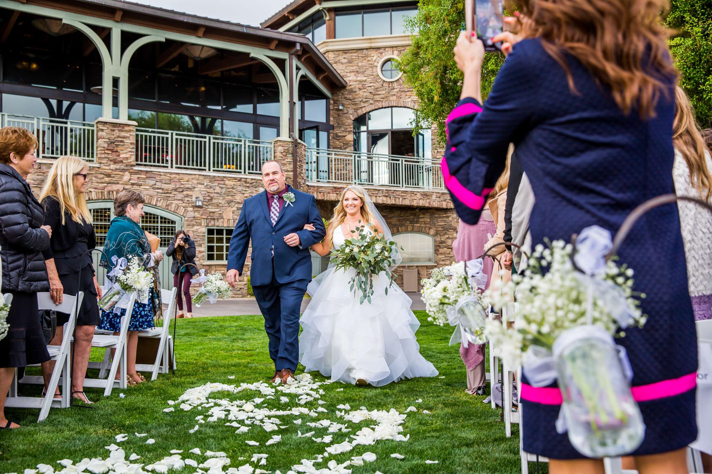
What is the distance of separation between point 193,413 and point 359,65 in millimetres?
20913

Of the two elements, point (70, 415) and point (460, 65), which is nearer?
point (460, 65)

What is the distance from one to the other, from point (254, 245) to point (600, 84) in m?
4.86

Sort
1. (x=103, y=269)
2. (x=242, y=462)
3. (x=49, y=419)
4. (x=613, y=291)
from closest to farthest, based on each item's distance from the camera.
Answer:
(x=613, y=291) < (x=242, y=462) < (x=49, y=419) < (x=103, y=269)

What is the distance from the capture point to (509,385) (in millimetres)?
3641

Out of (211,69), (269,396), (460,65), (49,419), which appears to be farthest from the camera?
(211,69)

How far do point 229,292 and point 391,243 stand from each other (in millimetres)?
2113

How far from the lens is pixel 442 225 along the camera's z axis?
23734 millimetres

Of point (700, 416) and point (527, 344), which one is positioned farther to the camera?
point (700, 416)

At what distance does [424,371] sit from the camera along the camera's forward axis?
20.3 ft

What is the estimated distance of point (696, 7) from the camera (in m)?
8.78

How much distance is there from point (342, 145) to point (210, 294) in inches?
695

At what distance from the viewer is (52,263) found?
455cm

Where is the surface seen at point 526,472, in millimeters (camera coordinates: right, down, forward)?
(838, 1160, 2883)

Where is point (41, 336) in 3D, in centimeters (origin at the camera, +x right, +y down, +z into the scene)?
(-221, 70, 410)

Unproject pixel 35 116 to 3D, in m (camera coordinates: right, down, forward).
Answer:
(-8.52, -3.20, 15.56)

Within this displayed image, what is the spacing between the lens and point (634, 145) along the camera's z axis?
4.69 ft

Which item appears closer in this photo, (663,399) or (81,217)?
(663,399)

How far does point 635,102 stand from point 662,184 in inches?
9.0

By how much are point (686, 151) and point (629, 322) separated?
64.5 inches

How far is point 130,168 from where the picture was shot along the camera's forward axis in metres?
16.6

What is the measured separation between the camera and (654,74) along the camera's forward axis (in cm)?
146

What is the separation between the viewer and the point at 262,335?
395 inches
